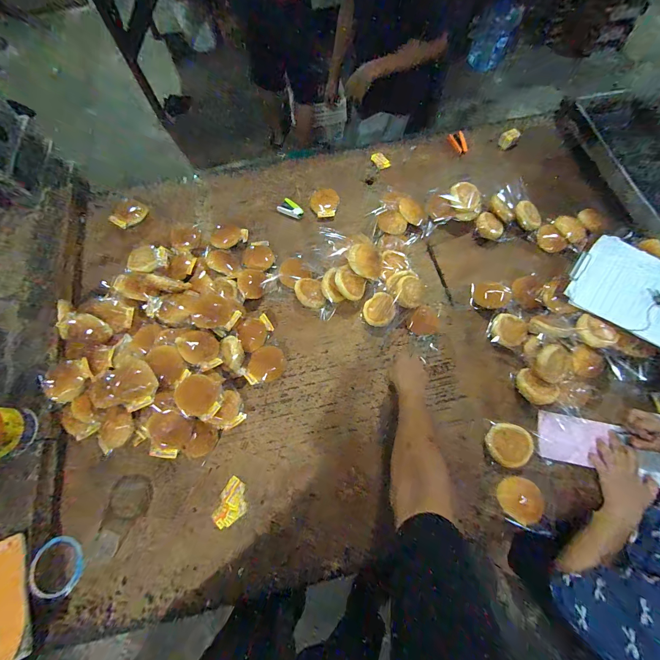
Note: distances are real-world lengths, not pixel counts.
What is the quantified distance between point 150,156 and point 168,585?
3.922 feet

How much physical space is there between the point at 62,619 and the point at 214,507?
326 mm

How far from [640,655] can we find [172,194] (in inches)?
61.50

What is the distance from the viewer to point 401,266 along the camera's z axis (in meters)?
0.86

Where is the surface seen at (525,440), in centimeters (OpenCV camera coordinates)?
(44.7, 24.8, 69.9)

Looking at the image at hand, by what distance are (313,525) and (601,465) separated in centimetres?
66.5

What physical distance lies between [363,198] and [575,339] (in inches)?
28.87

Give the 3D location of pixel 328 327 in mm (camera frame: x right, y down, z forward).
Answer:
(-1, -9, 854)

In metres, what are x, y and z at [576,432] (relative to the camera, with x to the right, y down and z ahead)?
(0.583, 0.239, 0.718)

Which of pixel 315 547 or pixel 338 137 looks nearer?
pixel 315 547

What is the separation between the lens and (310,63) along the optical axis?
3.538 ft

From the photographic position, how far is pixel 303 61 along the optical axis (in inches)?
41.95

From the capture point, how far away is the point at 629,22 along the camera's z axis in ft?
3.08

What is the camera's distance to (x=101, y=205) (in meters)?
0.96

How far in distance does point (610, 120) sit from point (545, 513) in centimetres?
125.8

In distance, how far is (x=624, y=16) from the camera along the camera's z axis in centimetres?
92.9

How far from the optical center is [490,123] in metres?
1.16

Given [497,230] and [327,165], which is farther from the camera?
[327,165]

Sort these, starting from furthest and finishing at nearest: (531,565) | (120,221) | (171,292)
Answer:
1. (120,221)
2. (171,292)
3. (531,565)

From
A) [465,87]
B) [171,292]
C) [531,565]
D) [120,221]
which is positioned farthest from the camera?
[465,87]

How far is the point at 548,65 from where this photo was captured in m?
1.02

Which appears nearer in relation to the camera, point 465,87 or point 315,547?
point 315,547

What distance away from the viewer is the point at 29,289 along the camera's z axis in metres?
0.84
